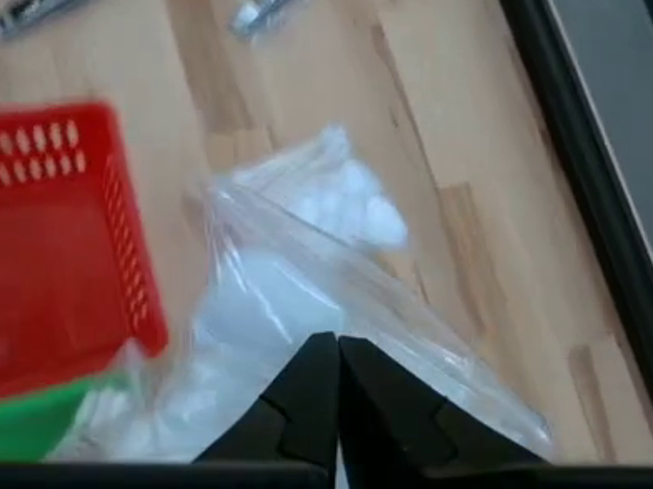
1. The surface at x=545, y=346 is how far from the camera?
33.2 centimetres.
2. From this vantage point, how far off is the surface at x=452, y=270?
32.5 centimetres.
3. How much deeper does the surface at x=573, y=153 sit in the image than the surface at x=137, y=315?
11.7 centimetres.
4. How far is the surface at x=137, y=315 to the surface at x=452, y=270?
18.1 centimetres.
